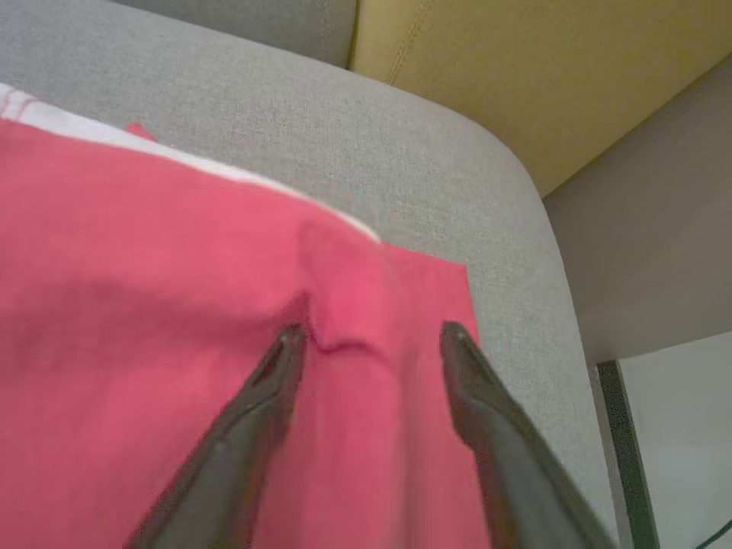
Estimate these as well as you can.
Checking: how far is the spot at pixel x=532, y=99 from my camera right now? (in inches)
The spot at pixel x=532, y=99 sits about 14.5 in away.
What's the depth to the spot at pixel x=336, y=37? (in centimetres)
That's 41.5 cm.
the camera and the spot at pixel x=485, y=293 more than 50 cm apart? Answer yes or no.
No
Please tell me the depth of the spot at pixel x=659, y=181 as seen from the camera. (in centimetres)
Depth: 41.8 cm.
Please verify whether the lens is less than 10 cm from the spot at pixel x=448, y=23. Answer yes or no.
No
